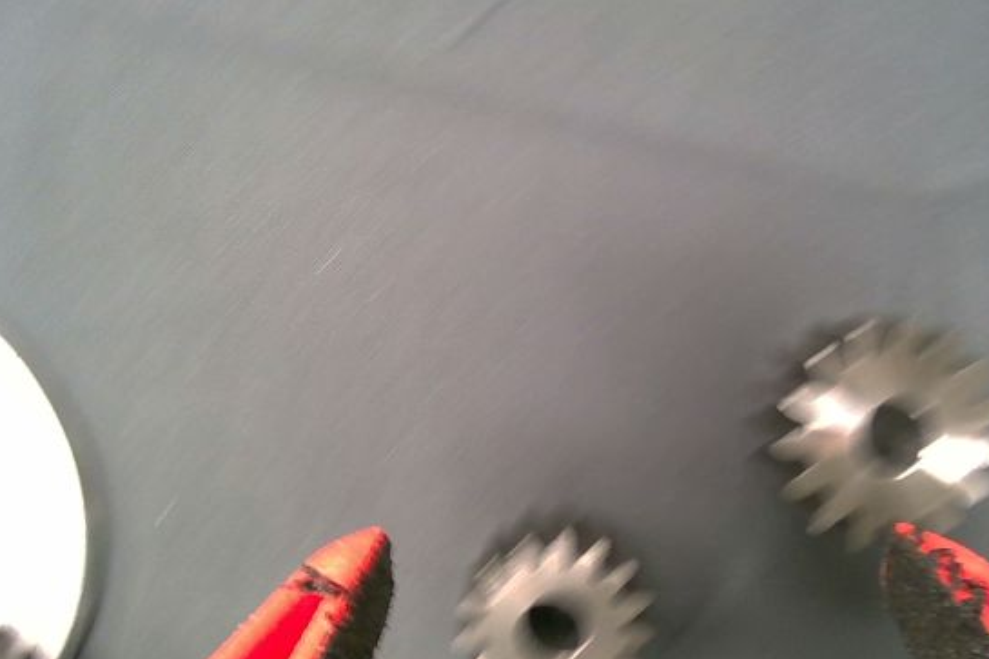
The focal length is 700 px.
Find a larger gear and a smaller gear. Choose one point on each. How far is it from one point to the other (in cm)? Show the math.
Larger gear: pixel (893, 442), depth ≈ 15.5 cm
Smaller gear: pixel (556, 632), depth ≈ 16.2 cm
Gap in the image plane ≈ 8.8 cm
Depth gap = 16.2 - 15.5 = 0.7 cm
Total distance = sqrt(gap in the image plane^2 + depth gap^2) = sqrt(8.8^2 + 0.7^2) = 8.8 cm
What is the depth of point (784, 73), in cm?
17.1
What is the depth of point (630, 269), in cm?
17.4
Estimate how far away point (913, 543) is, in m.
0.087
